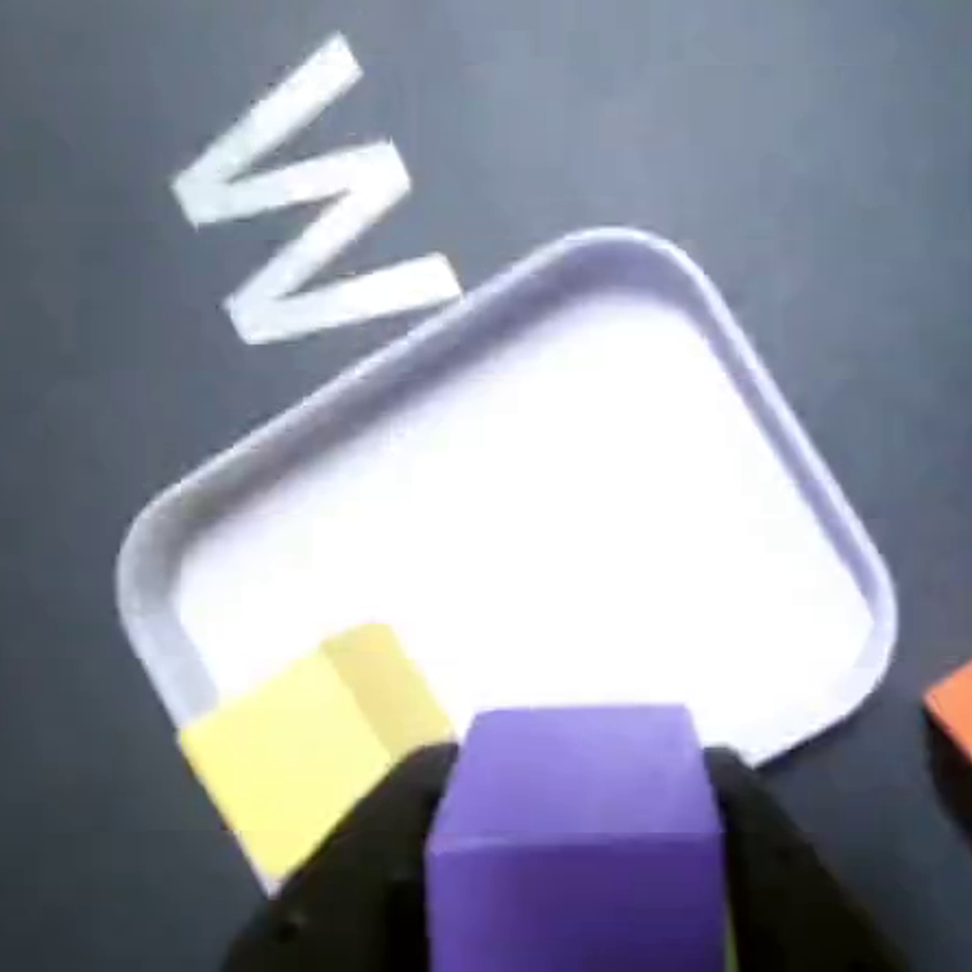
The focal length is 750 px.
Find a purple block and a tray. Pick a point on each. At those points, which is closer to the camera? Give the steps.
Purple block: pixel (572, 853), depth: about 7.8 cm
Tray: pixel (567, 482), depth: about 14.7 cm
Compare the depths: 7.8 < 14.7
Answer: purple block
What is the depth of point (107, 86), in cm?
14.8
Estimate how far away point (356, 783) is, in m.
0.122
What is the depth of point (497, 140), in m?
0.144
